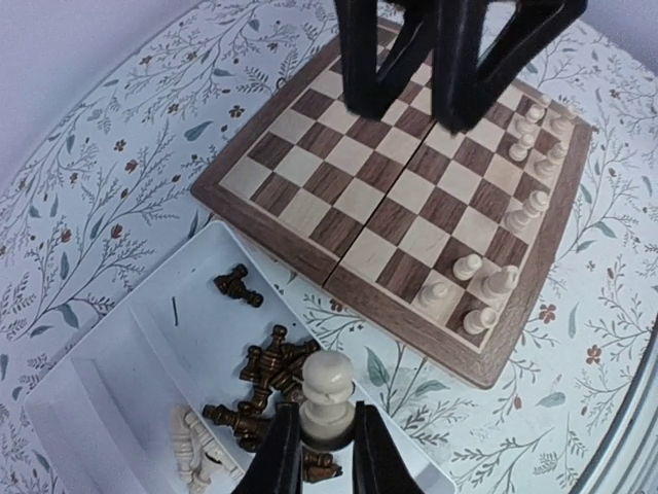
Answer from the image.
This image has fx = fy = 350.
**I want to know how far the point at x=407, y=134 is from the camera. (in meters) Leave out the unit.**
0.283

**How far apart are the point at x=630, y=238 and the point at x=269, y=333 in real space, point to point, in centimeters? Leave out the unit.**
35.9

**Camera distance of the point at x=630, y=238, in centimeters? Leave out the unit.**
26.2

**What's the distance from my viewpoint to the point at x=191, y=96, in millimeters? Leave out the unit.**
353

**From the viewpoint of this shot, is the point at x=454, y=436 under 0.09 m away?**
no

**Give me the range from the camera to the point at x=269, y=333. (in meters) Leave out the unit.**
0.260

